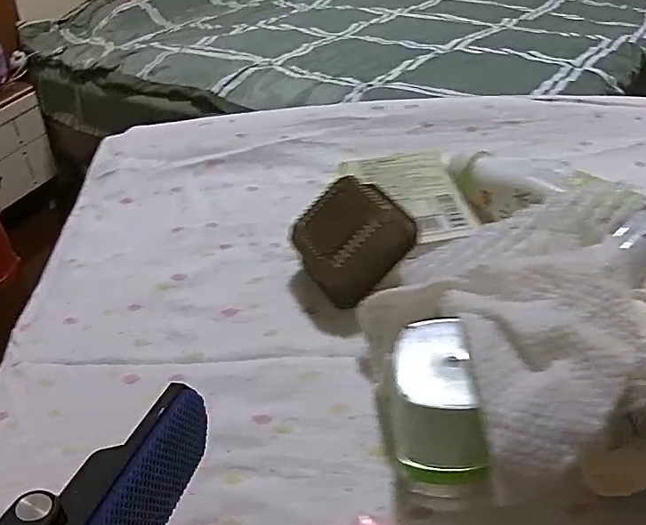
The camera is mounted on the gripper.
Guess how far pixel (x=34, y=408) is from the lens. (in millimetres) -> about 293 mm
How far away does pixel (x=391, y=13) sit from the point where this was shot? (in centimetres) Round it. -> about 159 cm
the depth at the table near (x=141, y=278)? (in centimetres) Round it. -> about 38 cm
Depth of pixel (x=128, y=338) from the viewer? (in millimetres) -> about 332 mm
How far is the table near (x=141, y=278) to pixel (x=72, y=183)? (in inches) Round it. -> about 70 in
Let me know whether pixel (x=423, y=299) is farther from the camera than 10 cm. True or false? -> true
